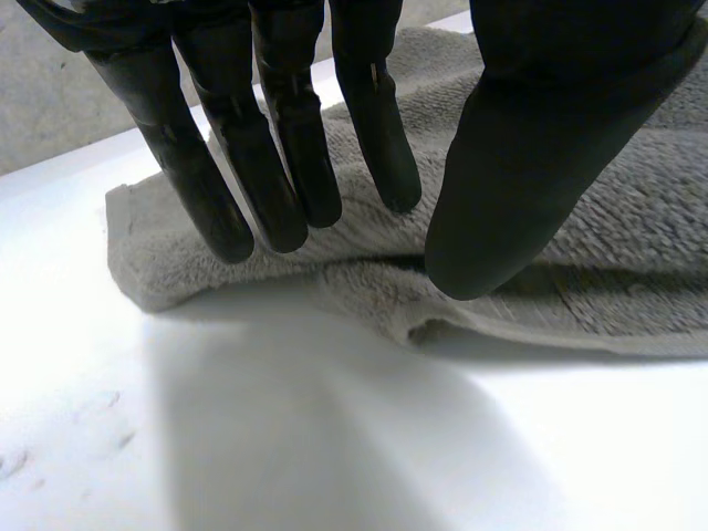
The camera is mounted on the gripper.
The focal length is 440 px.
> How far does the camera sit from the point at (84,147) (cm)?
60.1
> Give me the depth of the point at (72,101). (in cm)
58.2
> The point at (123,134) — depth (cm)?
61.5
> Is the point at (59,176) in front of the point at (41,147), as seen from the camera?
Yes.
